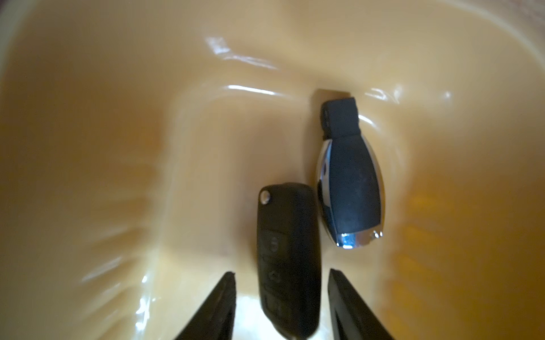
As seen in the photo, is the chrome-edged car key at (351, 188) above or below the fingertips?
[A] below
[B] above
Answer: [B] above
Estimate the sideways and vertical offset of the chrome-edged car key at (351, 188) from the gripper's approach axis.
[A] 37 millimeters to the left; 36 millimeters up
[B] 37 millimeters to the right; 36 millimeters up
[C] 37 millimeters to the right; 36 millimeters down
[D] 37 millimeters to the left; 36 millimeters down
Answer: [B] 37 millimeters to the right; 36 millimeters up
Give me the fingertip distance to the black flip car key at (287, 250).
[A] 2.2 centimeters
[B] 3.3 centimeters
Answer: [A] 2.2 centimeters
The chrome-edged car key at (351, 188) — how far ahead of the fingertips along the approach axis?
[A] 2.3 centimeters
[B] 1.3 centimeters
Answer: [A] 2.3 centimeters
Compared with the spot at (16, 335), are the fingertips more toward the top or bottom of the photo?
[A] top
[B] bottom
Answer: [A] top
